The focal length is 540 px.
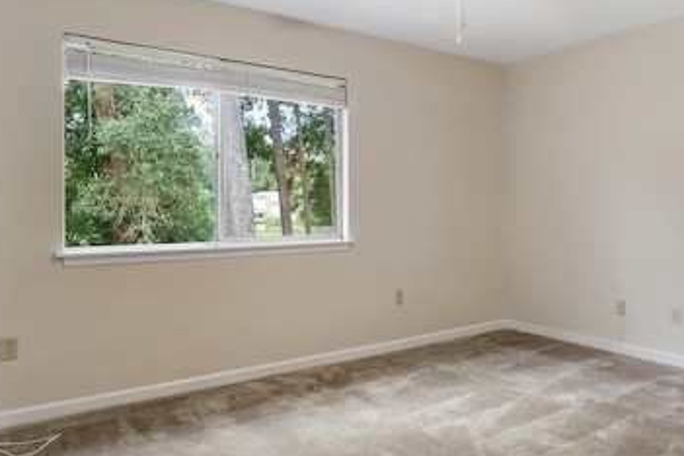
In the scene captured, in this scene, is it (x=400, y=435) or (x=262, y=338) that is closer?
(x=400, y=435)

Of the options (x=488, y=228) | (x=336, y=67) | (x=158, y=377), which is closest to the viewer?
(x=158, y=377)

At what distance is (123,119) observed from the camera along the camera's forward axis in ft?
11.1

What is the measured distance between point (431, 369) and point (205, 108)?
227 cm

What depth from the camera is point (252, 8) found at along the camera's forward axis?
3578 mm

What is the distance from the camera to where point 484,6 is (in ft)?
11.0

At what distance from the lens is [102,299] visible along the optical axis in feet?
10.5

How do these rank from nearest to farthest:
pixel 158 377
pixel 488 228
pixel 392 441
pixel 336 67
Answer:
pixel 392 441
pixel 158 377
pixel 336 67
pixel 488 228

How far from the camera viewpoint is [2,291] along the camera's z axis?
2966 mm

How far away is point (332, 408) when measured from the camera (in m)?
3.03

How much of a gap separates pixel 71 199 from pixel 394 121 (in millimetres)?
2245

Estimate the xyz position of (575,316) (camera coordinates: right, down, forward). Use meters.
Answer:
(1.90, 0.72, 4.19)

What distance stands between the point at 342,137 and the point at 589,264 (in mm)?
2168

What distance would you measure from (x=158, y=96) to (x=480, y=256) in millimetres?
2846

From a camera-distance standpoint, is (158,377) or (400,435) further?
(158,377)

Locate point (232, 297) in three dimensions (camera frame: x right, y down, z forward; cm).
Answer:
(-67, 44, 356)

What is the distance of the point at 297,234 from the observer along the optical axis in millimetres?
3930

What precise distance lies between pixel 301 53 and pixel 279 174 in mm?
846

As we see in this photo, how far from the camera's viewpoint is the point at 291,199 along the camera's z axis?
392 cm

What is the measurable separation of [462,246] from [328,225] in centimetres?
127

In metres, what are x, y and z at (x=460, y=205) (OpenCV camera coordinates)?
(1.04, -0.19, 4.57)

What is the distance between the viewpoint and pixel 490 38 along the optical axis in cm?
400

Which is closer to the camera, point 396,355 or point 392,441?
point 392,441
